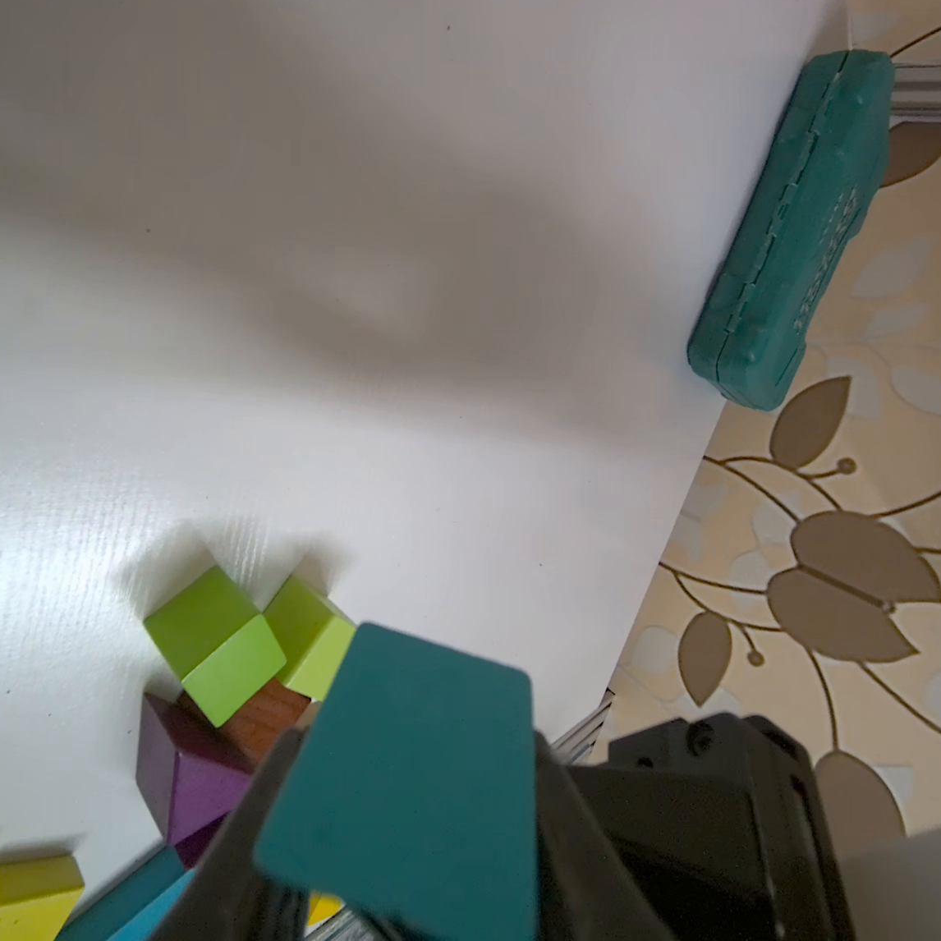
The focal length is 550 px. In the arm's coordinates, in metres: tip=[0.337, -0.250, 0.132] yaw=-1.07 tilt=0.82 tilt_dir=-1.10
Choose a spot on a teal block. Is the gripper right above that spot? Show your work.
Teal block: at (351, 819)
Spot straight below the gripper: (131, 494)
Gap right in the image ≈ -0.021 m (measured in the arm's xy plane; from this camera angle, the point appears right of the landing spot)
Gap up in the image ≈ 0.020 m (measured in the arm's xy plane; from this camera angle, the point appears below the landing spot)
Image right, in the arm's axes = (cos(yaw), sin(yaw)) = (cos(-1.07), sin(-1.07)) = (0.480, -0.877)
Image up, in the arm's axes = (-sin(yaw), cos(yaw)) = (0.877, 0.480)
Move = gap right × image right + gap up × image up = -0.021 × (0.480, -0.877) + 0.020 × (0.877, 0.480) = (0.007, 0.028) m
Goal = tip + move = (0.337, -0.250) + (0.007, 0.028) = (0.344, -0.222) m
Distance to move = √(0.007² + 0.028²) = 0.029 m
Lined up (within 0.02 m)? 0.029 ≥ 0.02, so no
